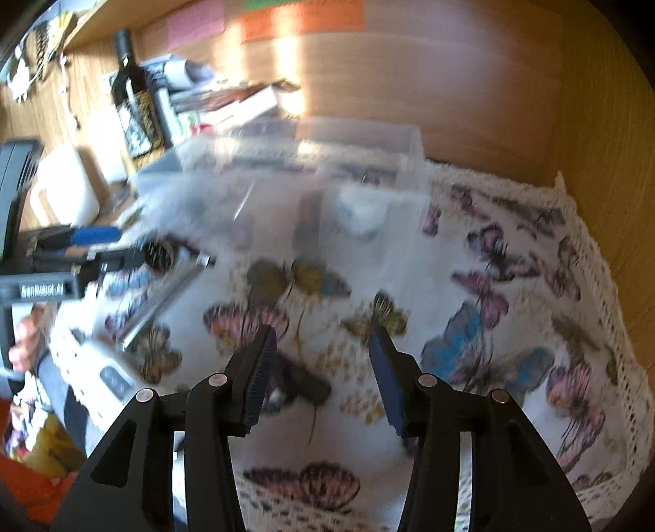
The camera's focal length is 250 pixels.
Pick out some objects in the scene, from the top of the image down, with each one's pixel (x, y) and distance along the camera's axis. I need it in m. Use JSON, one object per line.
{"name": "clear plastic box", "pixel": [365, 234], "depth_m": 0.199}
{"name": "silver metal tube", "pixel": [176, 280], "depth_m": 0.188}
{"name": "butterfly print tablecloth", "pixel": [486, 291], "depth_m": 0.168}
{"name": "black plastic object", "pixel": [292, 378], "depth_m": 0.134}

